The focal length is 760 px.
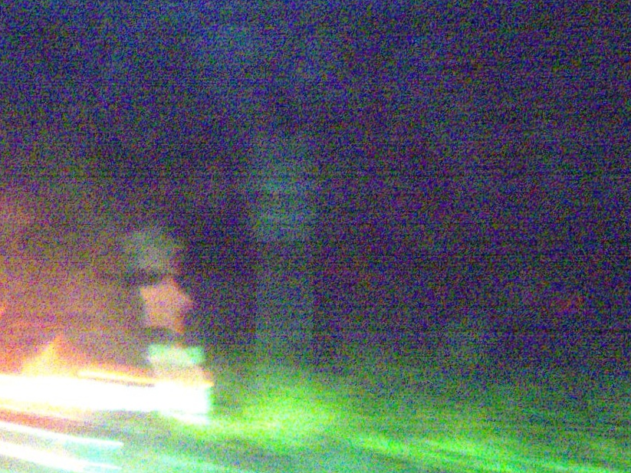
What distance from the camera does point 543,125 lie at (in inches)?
413

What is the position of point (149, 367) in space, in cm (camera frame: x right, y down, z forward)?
(-102, 78, 455)

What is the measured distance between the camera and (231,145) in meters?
16.0

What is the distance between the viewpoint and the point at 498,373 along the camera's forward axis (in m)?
10.3

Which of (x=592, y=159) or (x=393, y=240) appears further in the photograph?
(x=393, y=240)

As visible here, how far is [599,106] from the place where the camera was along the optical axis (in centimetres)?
1089

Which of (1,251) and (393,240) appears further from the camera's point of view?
(1,251)

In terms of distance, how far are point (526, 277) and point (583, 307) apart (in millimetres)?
843

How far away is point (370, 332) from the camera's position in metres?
12.1

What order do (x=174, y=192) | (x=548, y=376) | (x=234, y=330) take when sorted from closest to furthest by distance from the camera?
1. (x=548, y=376)
2. (x=234, y=330)
3. (x=174, y=192)

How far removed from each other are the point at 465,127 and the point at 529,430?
4577 mm

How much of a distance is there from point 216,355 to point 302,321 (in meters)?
7.55

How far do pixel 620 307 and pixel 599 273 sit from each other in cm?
85

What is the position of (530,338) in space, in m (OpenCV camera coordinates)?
(2.89, 1.38, 10.94)

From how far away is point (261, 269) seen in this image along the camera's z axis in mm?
14950

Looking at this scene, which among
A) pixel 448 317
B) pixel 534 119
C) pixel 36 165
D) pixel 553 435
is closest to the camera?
pixel 553 435

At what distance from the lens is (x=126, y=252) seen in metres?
15.9

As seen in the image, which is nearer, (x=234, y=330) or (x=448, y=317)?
(x=448, y=317)

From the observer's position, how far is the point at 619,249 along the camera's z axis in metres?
12.4

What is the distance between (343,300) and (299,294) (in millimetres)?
982

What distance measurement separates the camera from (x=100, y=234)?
15.8m

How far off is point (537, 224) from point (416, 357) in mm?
2424

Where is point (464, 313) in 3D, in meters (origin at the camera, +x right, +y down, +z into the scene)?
(2.17, 1.13, 11.78)
